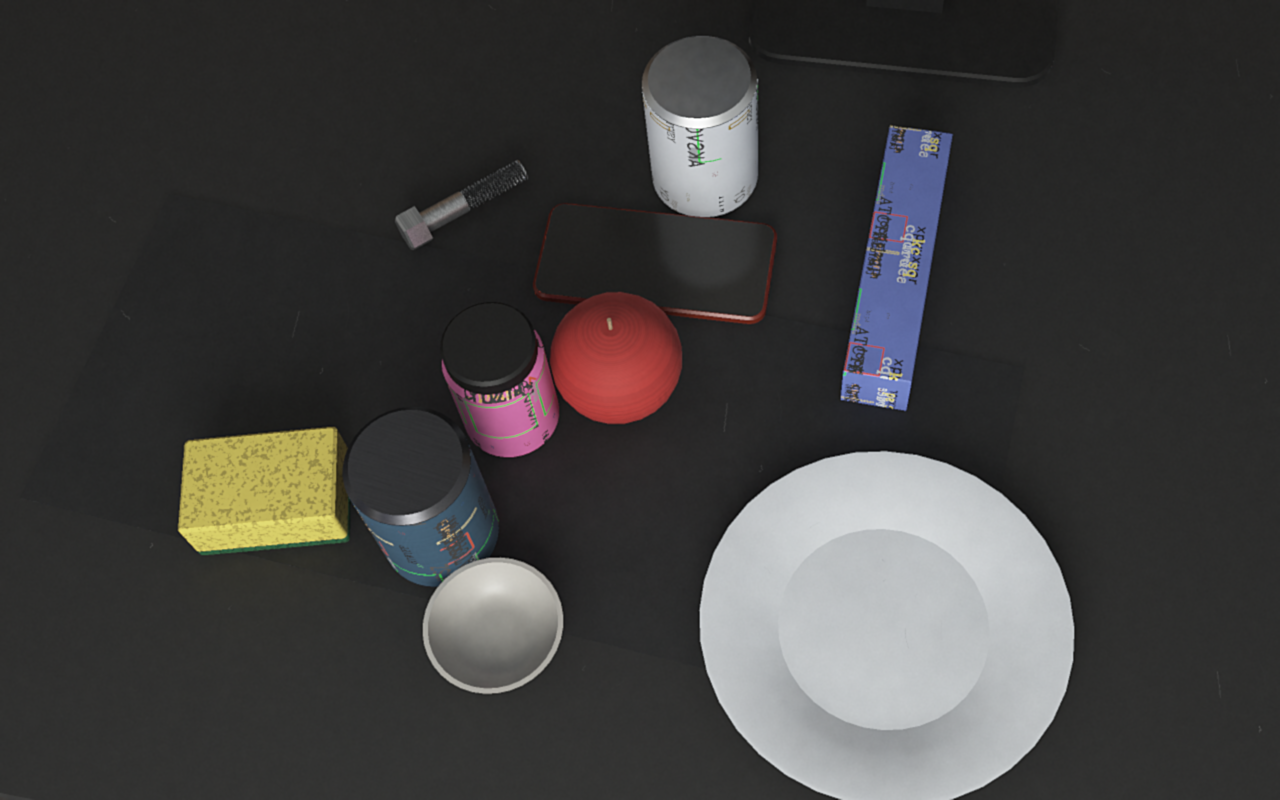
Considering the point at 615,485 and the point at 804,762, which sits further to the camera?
the point at 615,485

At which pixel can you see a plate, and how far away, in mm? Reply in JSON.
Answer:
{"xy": [886, 628], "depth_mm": 906}

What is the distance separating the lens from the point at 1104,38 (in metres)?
1.097

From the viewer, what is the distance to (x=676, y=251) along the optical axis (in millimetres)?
1031

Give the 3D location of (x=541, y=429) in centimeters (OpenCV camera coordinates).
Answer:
(-6.2, 1.9, 96.0)

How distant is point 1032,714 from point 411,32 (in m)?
0.668

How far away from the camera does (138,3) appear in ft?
3.876

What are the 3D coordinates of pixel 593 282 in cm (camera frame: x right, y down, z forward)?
(-3.1, -7.9, 102.5)

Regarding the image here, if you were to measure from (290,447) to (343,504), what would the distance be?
0.049 m

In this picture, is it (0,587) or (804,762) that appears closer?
(804,762)

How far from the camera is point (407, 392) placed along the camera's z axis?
1.007m

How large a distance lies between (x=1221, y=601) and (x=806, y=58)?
0.472 m

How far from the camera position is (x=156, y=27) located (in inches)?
46.02

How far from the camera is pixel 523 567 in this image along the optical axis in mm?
918

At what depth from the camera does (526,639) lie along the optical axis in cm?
92.0

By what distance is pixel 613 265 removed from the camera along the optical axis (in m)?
1.030

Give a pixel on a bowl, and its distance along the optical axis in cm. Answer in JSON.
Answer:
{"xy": [492, 625], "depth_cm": 92.5}

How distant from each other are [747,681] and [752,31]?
0.489 meters
